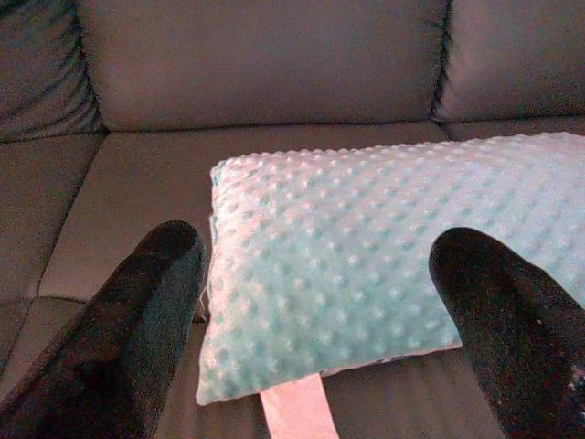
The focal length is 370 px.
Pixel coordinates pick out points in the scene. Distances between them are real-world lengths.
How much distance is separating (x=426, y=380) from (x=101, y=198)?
1.379 ft

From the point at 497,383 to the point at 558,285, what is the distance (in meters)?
0.02

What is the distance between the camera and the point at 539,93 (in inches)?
22.43

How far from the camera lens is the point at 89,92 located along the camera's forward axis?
550 mm

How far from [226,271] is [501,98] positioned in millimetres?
524

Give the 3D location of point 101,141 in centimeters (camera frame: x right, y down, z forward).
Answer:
(-29.4, -11.9, 55.6)

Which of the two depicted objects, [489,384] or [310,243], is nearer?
[489,384]

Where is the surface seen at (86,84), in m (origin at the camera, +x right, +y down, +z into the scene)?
(-0.311, -0.201, 0.545)

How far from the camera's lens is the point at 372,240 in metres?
0.29

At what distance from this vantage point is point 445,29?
1.796 feet

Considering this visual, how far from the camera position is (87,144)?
0.54m

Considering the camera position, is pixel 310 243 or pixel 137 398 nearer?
pixel 137 398

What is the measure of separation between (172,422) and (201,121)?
0.41m

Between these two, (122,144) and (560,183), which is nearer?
(560,183)

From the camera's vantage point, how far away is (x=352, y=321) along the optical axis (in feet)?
0.89

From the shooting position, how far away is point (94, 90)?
0.55 meters

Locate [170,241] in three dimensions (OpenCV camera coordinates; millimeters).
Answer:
(-30, 5, 88)

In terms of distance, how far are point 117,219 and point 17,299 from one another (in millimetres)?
127

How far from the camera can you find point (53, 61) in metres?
0.52

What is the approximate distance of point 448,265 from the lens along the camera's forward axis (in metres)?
0.09

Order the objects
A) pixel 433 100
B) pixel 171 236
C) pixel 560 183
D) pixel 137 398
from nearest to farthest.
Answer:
pixel 137 398, pixel 171 236, pixel 560 183, pixel 433 100

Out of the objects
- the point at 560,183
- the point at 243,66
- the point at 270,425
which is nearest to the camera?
the point at 270,425

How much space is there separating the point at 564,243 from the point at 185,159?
17.40 inches
